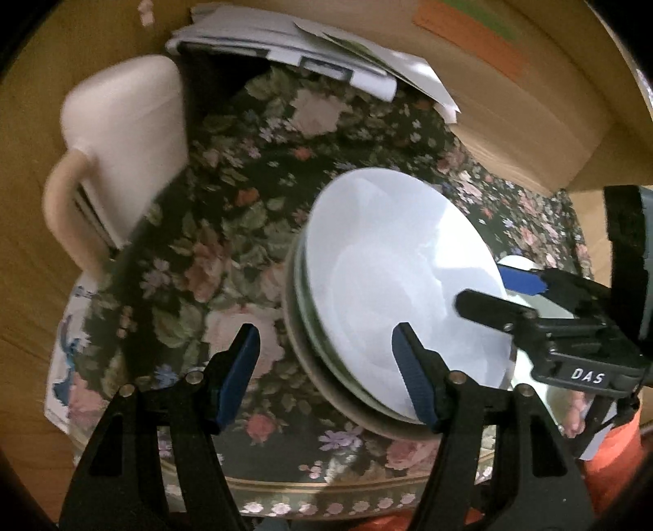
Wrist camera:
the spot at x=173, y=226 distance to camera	13.9 cm.
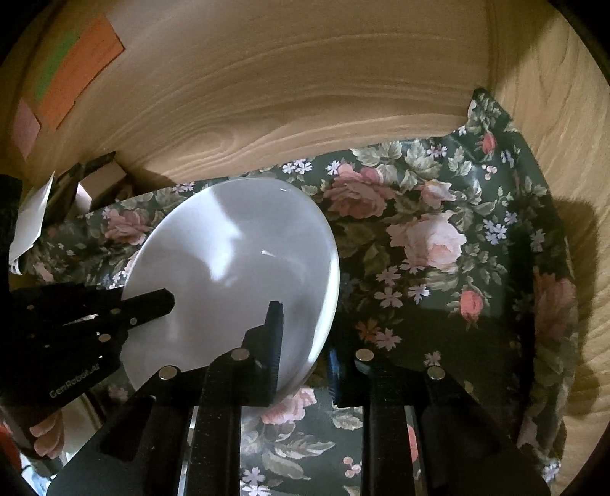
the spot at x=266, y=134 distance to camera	21.0 cm.
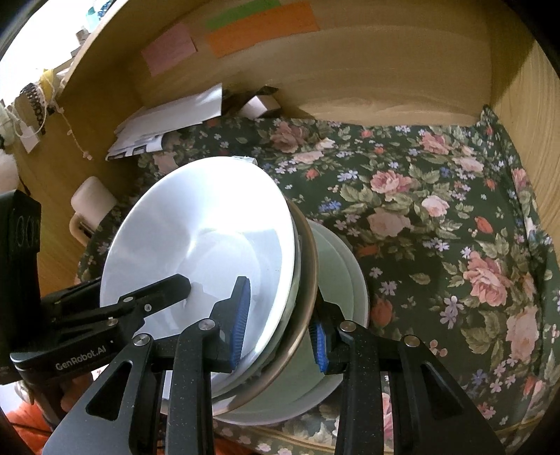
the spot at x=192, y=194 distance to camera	15.3 cm.
